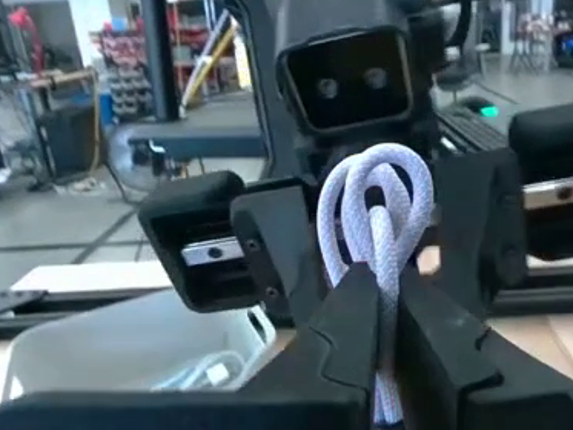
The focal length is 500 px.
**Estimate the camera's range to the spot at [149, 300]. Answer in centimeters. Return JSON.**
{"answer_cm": 47.7}

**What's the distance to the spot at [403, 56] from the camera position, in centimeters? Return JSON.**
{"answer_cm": 17.0}

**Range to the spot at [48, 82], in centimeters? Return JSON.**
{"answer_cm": 401.3}

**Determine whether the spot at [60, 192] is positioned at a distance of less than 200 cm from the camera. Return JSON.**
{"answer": false}

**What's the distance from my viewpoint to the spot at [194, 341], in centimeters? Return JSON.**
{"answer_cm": 49.8}

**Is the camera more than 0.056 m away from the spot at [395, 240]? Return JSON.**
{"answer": true}

